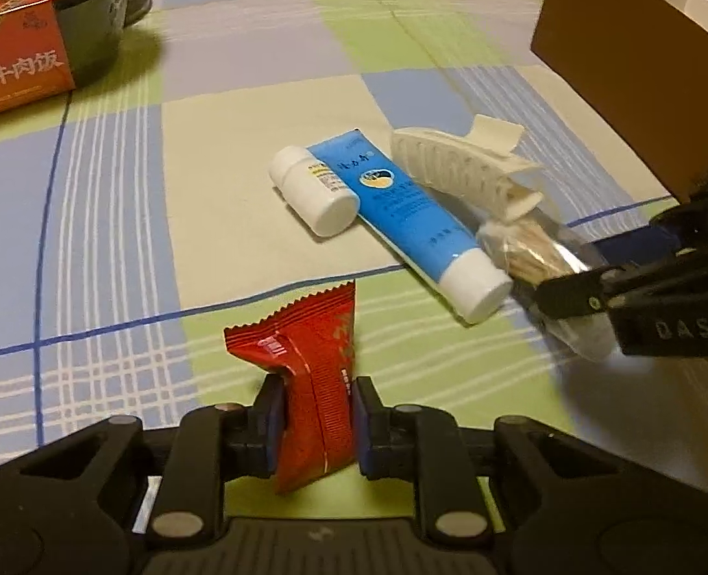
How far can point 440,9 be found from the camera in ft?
1.416

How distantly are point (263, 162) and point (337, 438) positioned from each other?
6.97 inches

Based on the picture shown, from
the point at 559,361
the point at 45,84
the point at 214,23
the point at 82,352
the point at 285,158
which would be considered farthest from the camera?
the point at 214,23

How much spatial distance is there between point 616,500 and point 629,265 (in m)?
0.127

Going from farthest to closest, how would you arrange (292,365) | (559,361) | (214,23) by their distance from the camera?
(214,23) > (559,361) > (292,365)

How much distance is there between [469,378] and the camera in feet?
0.667

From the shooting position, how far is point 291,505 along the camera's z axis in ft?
0.540

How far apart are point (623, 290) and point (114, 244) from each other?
0.753 feet

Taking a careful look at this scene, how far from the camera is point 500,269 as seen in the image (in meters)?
0.216

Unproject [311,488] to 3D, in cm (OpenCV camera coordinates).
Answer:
(-1.5, 7.5, 17.0)

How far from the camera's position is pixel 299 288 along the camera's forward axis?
222 mm

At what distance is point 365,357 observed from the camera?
0.672 feet

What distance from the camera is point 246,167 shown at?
26.4 centimetres

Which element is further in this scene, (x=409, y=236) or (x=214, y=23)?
(x=214, y=23)

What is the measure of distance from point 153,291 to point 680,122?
0.355 m

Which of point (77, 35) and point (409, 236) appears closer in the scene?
point (409, 236)

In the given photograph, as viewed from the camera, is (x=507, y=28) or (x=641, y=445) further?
(x=507, y=28)

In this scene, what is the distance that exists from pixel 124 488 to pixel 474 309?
163 millimetres

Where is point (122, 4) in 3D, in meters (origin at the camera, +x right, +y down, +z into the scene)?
(-0.168, -0.208, 0.282)

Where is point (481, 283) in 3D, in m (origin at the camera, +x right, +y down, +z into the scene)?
(0.055, -0.001, 0.205)

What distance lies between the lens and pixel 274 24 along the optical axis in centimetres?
37.2

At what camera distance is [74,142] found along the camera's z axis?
0.869 feet

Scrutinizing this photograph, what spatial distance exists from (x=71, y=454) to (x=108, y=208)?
0.195 meters
